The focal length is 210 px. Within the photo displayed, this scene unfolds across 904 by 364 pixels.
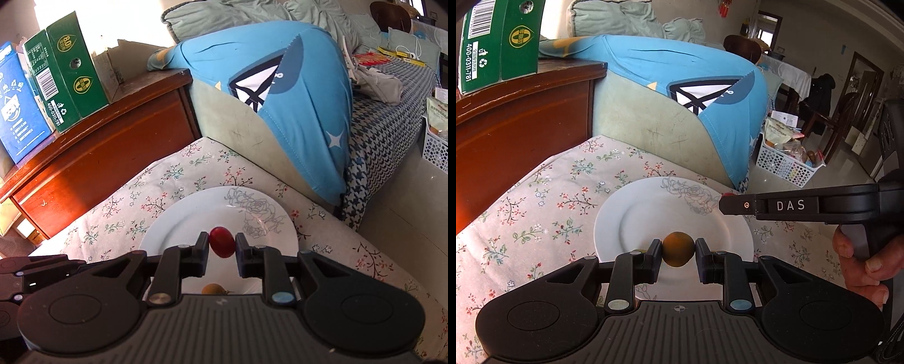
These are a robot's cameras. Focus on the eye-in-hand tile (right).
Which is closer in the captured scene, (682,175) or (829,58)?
(682,175)

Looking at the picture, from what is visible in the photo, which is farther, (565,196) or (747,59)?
(747,59)

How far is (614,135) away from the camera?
403mm

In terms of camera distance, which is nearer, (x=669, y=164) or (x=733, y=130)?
(x=733, y=130)

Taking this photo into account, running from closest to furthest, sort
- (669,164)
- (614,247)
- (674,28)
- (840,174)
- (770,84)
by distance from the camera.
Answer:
1. (614,247)
2. (669,164)
3. (674,28)
4. (770,84)
5. (840,174)

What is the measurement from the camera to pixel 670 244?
0.14m

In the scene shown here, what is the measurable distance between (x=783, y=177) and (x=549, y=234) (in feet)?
4.08

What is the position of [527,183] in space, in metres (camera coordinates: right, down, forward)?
(-0.241, -0.015, 0.266)

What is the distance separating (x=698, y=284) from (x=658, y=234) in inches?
3.24

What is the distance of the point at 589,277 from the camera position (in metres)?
0.08

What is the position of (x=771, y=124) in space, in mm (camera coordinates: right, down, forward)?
(501, -385, 1043)

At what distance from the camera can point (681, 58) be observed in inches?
10.91

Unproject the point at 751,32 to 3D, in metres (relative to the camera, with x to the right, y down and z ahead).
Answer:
(1.031, -2.353, 2.260)

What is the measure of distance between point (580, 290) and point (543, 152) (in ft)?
1.10

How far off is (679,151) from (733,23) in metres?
2.35

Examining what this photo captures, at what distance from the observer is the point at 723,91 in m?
0.28

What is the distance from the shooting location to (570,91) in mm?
296

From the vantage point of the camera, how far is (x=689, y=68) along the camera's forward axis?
0.921ft

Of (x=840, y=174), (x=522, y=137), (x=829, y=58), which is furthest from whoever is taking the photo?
(x=829, y=58)

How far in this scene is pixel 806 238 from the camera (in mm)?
308

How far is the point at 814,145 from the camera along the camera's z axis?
2122 mm

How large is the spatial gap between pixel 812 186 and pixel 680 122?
130.0cm

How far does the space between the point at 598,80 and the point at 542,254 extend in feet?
1.10
